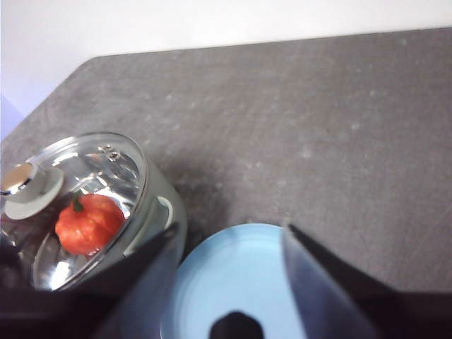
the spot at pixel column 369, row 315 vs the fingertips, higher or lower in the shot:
Lower.
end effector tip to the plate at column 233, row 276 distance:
28.6 centimetres.
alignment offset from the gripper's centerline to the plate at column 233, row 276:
Right: 0.3 centimetres, down: 19.7 centimetres.
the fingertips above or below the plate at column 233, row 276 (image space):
Above.
